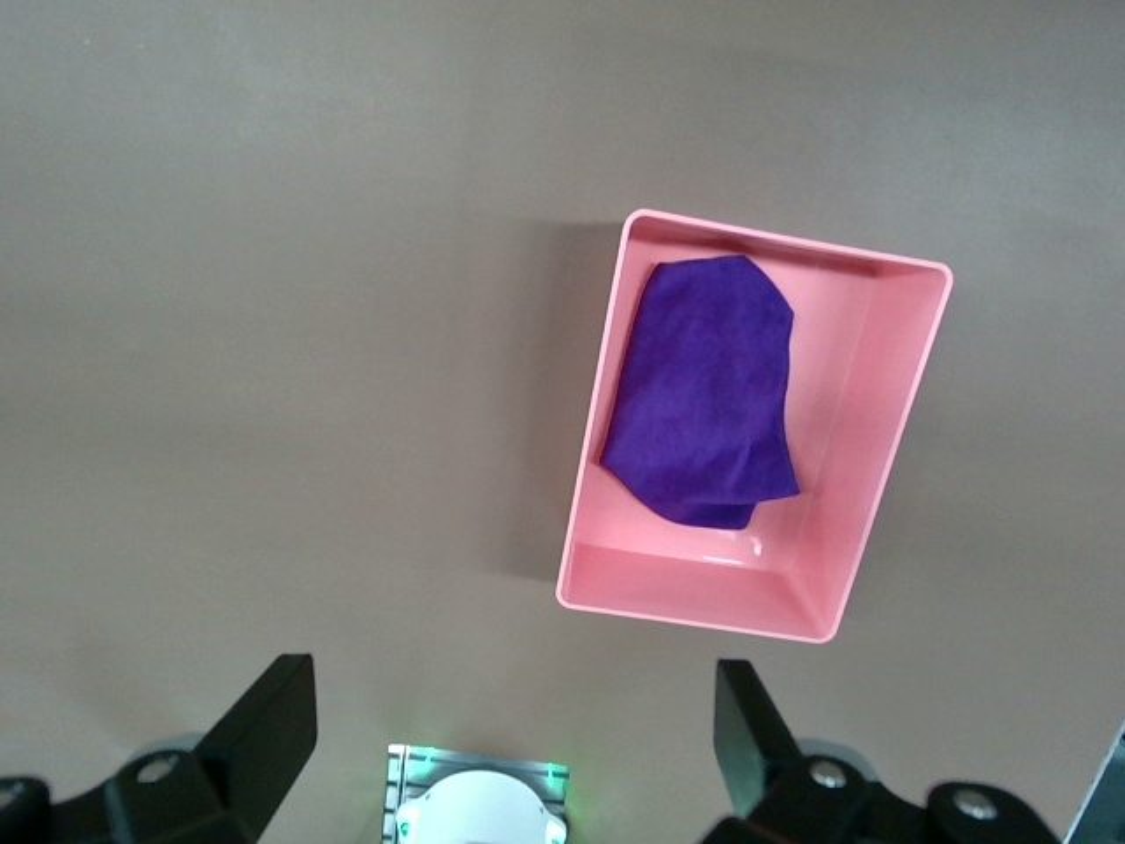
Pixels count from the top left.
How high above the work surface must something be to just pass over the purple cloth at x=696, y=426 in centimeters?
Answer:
2.9 cm
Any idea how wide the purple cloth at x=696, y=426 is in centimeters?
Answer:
14.6 cm
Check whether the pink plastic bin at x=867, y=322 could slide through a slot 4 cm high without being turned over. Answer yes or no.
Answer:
no
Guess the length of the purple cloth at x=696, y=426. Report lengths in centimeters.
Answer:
24.0 cm
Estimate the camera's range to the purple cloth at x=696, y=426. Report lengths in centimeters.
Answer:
60.0 cm
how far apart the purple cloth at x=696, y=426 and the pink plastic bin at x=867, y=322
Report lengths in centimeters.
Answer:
17.2 cm
